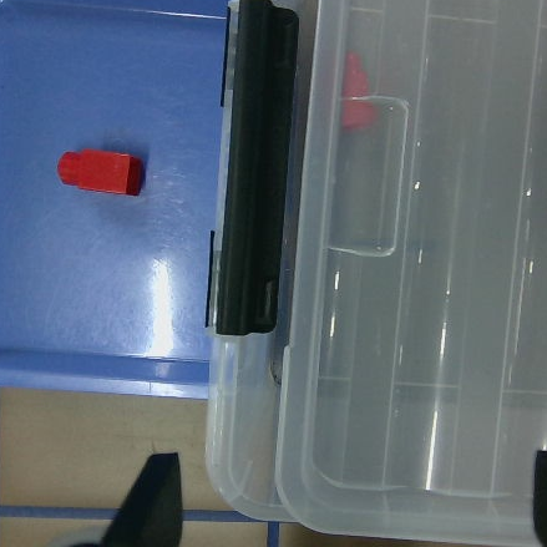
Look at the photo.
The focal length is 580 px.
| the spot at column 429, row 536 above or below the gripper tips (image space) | below |
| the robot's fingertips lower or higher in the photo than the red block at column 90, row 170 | lower |
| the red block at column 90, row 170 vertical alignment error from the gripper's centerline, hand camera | up 8.9 centimeters |
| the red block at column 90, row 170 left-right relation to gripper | left |
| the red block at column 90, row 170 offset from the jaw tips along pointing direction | 29.4 centimeters |
